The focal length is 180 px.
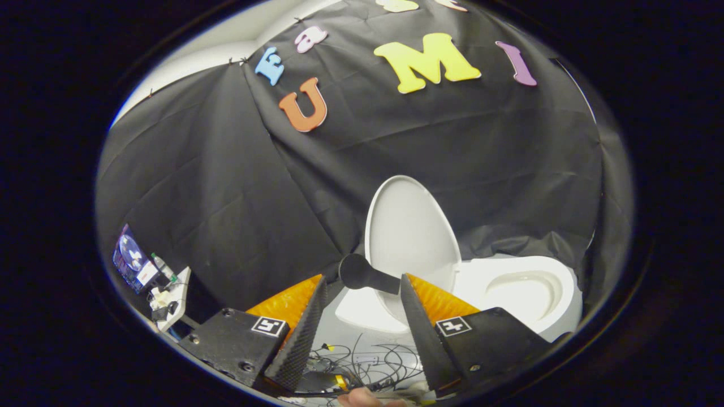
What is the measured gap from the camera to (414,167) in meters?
0.923

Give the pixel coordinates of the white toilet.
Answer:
(556, 311)

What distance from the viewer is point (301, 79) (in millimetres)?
749

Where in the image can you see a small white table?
[178,297]

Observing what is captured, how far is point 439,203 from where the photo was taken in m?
1.011

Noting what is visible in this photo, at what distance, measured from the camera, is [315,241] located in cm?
131.4

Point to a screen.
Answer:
(133, 260)

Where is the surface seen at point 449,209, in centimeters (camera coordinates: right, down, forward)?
(49.0, 2.2, 101.2)

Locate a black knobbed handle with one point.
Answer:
(359, 273)

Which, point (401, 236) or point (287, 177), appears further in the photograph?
point (287, 177)

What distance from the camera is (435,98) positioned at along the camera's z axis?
632mm

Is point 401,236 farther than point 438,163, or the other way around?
point 438,163

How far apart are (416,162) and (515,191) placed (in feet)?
2.006

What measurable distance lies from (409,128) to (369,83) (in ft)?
1.090

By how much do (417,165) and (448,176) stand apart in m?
0.181

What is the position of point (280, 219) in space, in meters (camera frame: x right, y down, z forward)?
(-0.586, 0.100, 1.130)

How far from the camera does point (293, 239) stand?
1.207m

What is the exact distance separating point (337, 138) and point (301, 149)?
0.836ft

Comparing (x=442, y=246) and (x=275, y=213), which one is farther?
(x=275, y=213)

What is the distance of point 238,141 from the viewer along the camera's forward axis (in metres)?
0.824

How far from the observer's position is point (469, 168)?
2.638ft
